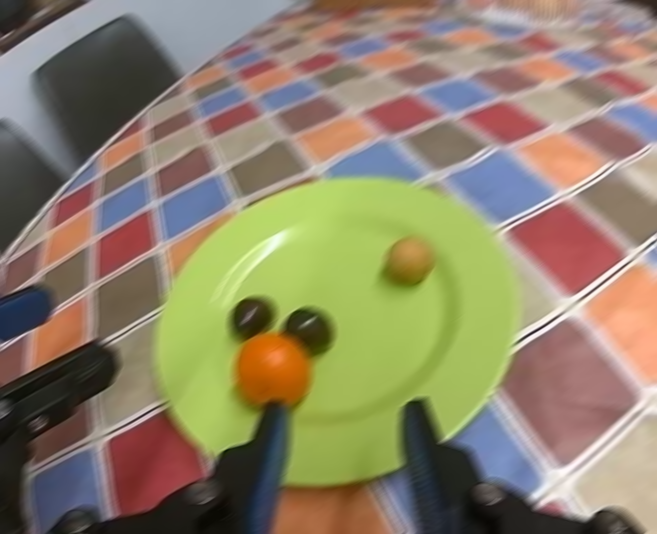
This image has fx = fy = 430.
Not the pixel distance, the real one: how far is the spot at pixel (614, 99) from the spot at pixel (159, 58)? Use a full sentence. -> Measured point to point, the spot at pixel (614, 99) and the spot at pixel (159, 58) are 1.102 metres apart.
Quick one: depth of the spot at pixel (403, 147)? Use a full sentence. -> The distance from the camera to the spot at pixel (403, 147) is 0.370 metres.
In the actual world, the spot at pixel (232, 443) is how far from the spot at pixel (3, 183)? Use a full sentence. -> The 3D distance between the spot at pixel (232, 443) and the spot at pixel (3, 183) comes to 0.830 metres.
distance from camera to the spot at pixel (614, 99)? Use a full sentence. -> The picture puts the spot at pixel (614, 99) at a depth of 0.379 metres.
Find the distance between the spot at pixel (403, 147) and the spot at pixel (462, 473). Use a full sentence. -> The Euclidean distance from the spot at pixel (403, 147) to the spot at pixel (462, 473) measures 0.329 metres.
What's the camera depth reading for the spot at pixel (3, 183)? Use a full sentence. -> The camera is separated from the spot at pixel (3, 183) by 0.677 metres.
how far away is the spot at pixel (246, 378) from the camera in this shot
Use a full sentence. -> The spot at pixel (246, 378) has a depth from the camera of 0.203 metres.
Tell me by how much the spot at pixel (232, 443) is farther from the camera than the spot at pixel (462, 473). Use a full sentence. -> Relative to the camera, the spot at pixel (232, 443) is deeper than the spot at pixel (462, 473) by 0.116 metres.
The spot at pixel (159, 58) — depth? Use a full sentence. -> The scene depth at the spot at pixel (159, 58) is 1.029 metres.
